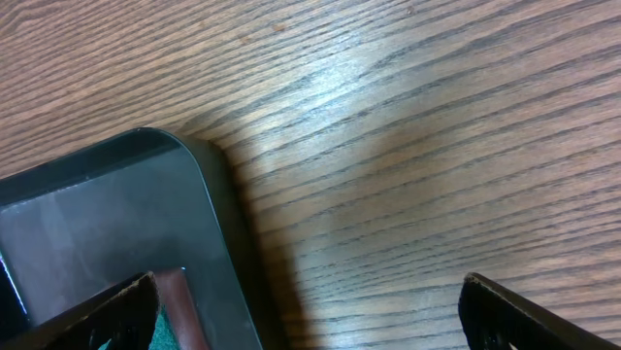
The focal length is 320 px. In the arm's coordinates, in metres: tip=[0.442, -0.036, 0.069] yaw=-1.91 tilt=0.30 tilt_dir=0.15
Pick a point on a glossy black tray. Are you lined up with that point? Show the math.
Glossy black tray: at (121, 210)
Spot straight below the gripper: (328, 216)
Gap right in the image ≈ -0.123 m
Gap up in the image ≈ -0.003 m
Image right, in the arm's axes = (cos(yaw), sin(yaw)) = (cos(-1.91), sin(-1.91)) = (-0.333, -0.943)
Image up, in the arm's axes = (-sin(yaw), cos(yaw)) = (0.943, -0.333)
Move = gap right × image right + gap up × image up = -0.123 × (-0.333, -0.943) + (-0.003) × (0.943, -0.333) = (0.038, 0.117) m
Target = tip + move = (0.442, -0.036) + (0.038, 0.117) = (0.480, 0.081) m
Distance to move = √(0.038² + 0.117²) = 0.123 m
Lined up (within 0.02 m)? 0.123 ≥ 0.02, so no
